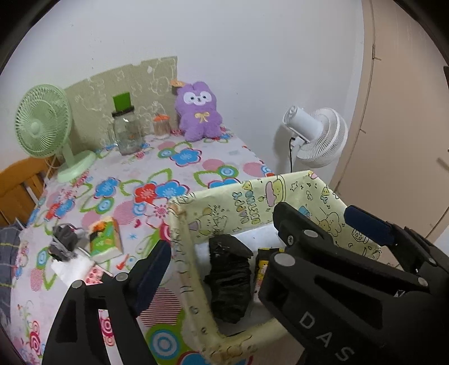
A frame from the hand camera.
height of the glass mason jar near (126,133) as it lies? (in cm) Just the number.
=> 12.4
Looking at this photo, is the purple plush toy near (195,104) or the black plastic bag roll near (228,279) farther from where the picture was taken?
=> purple plush toy
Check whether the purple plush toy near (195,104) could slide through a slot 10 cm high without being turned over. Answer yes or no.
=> No
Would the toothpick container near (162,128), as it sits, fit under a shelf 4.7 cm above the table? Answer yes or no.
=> No
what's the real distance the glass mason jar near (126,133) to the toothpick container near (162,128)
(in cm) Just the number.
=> 12.7
